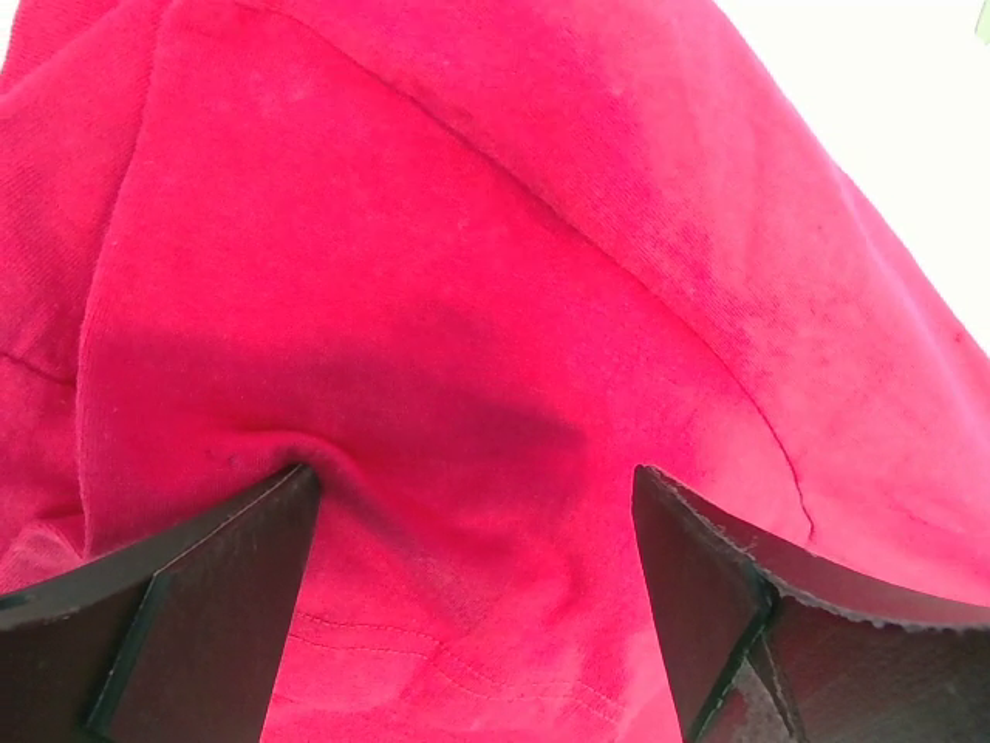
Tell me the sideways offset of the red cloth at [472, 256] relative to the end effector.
Right by 0.1 cm
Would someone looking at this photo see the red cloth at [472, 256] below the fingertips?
No
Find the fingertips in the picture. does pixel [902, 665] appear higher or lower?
Lower
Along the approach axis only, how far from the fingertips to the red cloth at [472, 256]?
3.1 cm
